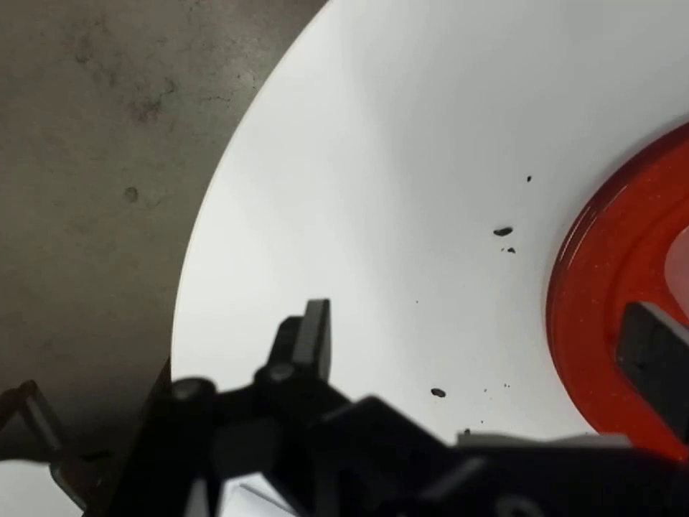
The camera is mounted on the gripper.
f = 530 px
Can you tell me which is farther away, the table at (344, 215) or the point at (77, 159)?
The point at (77, 159) is more distant.
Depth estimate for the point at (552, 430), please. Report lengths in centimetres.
That's 40.7 centimetres.
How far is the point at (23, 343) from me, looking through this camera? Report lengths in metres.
I'd say 1.463 metres.
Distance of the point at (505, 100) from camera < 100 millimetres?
Nope
